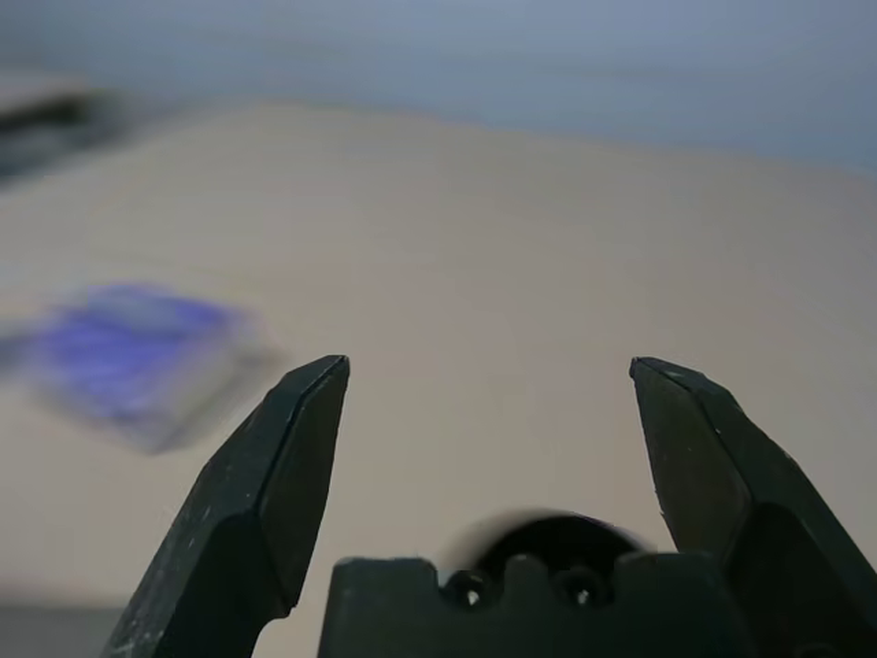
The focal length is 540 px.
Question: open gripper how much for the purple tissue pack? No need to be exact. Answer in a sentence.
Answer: The span of the purple tissue pack from edge to edge is 0.12 m.

